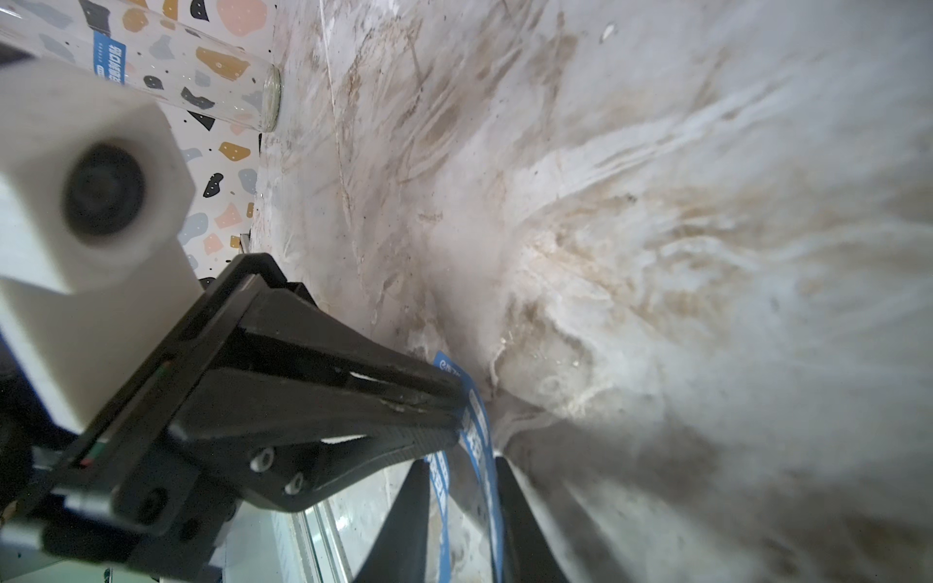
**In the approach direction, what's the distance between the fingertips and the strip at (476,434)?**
The strip at (476,434): 1.9 cm.

